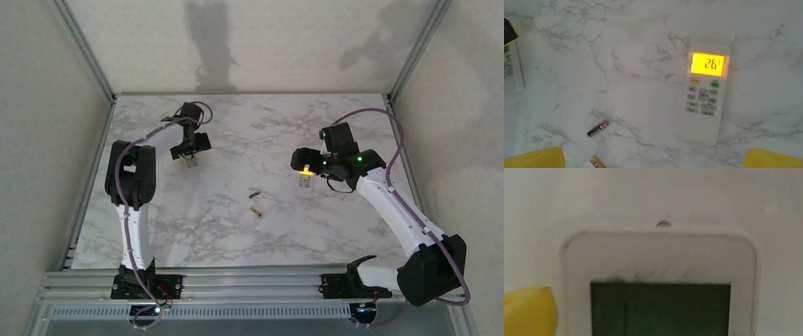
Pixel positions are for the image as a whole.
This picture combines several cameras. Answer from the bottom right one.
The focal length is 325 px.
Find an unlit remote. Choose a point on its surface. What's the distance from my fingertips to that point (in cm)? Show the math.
Where the fingertips would meet: pixel (702, 306), depth ≈ 9.5 cm
Unlit remote: pixel (658, 257), depth ≈ 8.7 cm
Ahead = object depth - fingertip depth = 8.7 - 9.5 = -0.8 cm
Right of the fingertips ≈ -1.2 cm
Down from the fingertips ≈ -1.6 cm
Straight-line distance = √(ahead² + right² + down²) = √((-0.8)² + (-1.2)² + (-1.6)²) = 2.2 cm
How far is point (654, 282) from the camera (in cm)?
8.7
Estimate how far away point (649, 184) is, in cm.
9.9
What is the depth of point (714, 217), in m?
0.101
